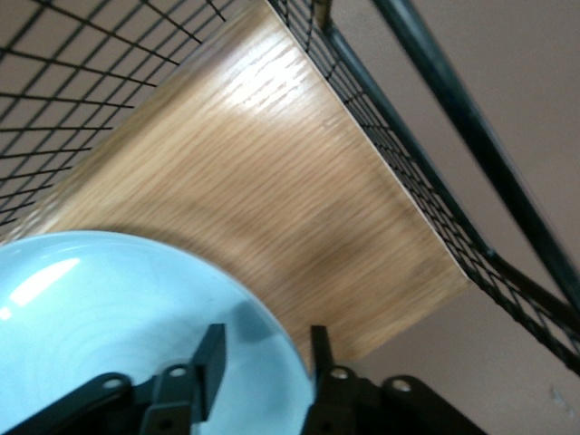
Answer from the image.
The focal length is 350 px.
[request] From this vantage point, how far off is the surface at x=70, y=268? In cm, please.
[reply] 15 cm.
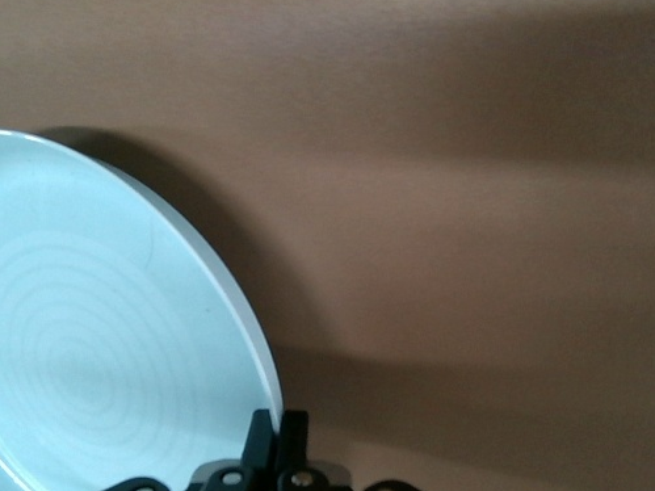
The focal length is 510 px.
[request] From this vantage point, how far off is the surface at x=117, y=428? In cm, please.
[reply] 19 cm.
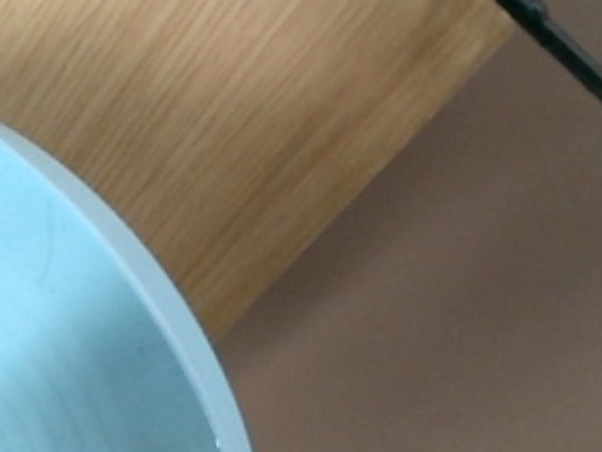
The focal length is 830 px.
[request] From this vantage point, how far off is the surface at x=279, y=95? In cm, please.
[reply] 25 cm.
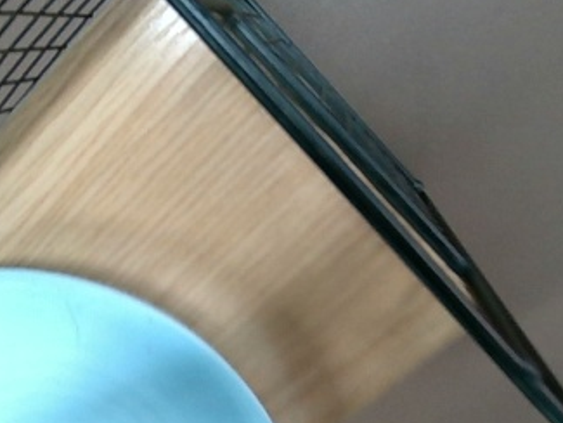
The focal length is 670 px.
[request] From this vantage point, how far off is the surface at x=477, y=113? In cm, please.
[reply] 36 cm.
